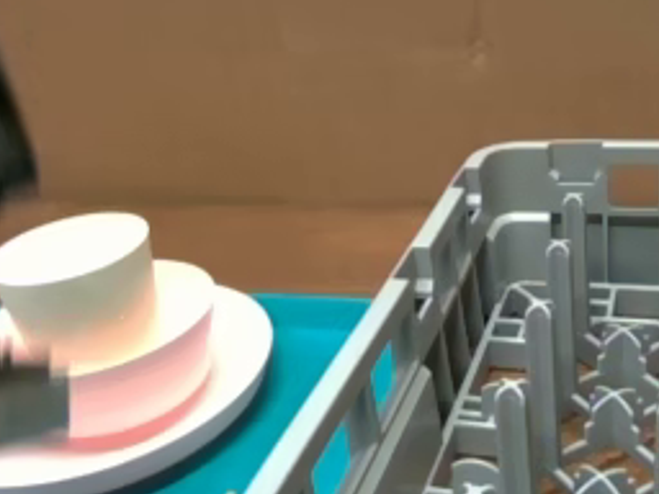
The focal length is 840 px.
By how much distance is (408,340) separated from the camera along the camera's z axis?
329 mm

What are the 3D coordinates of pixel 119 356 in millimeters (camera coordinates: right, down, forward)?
(-97, 52, 414)

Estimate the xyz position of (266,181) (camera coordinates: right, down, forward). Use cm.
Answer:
(-4.9, -5.4, 70.0)

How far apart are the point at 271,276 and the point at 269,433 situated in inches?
7.13

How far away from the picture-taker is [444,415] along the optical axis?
0.371 metres

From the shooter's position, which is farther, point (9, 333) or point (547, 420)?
point (9, 333)

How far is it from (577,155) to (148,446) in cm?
25.2

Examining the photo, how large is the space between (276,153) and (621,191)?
323mm

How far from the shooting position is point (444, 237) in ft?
1.206

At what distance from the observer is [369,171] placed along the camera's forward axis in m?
0.658

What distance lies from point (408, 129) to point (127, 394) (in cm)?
31.5

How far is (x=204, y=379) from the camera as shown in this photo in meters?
0.429

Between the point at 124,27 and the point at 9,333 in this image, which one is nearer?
the point at 9,333

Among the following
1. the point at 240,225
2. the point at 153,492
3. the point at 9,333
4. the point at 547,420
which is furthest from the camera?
the point at 240,225

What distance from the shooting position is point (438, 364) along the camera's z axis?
1.193 ft

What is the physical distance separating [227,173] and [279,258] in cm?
13.2

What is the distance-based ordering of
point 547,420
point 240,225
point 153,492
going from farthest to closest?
point 240,225 → point 153,492 → point 547,420

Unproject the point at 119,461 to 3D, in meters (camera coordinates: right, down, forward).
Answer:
(-0.091, 0.096, 0.389)

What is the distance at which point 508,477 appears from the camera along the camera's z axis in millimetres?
280

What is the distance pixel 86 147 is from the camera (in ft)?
2.482

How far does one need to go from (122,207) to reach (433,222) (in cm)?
45.6

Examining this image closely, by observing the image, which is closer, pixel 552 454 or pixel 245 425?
pixel 552 454

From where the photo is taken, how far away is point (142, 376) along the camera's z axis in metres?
0.405
